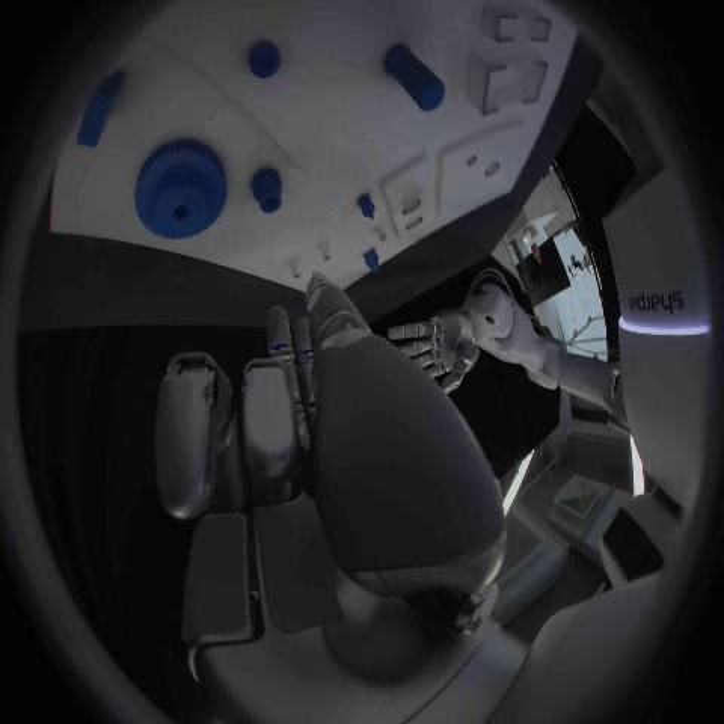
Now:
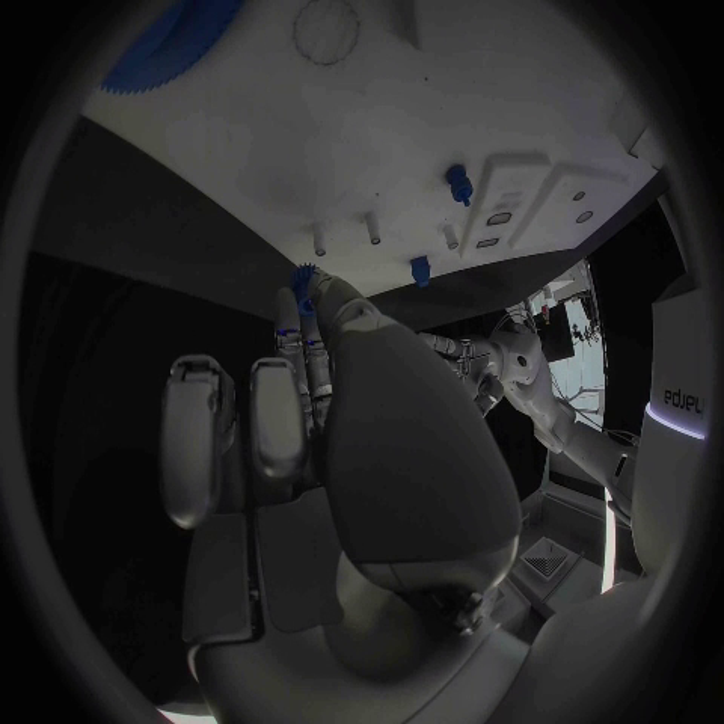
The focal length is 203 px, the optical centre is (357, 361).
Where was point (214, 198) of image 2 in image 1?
[231, 266]
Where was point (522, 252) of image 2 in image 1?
[456, 214]
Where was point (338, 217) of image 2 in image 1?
[302, 251]
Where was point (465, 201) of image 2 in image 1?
[370, 215]
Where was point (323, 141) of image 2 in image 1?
[281, 222]
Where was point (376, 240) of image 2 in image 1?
[327, 257]
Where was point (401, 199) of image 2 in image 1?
[337, 227]
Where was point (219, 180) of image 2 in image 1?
[232, 257]
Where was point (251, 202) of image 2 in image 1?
[251, 262]
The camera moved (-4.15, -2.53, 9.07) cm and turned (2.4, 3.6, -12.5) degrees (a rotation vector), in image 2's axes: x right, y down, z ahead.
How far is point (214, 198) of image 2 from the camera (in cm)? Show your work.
Same point in image 1: (231, 266)
Lens distortion: too large to triangulate
Depth ≈ 8.5 cm
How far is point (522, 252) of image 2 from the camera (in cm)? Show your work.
Same point in image 1: (456, 214)
Lens distortion: too large to triangulate
Depth ≈ 20.7 cm
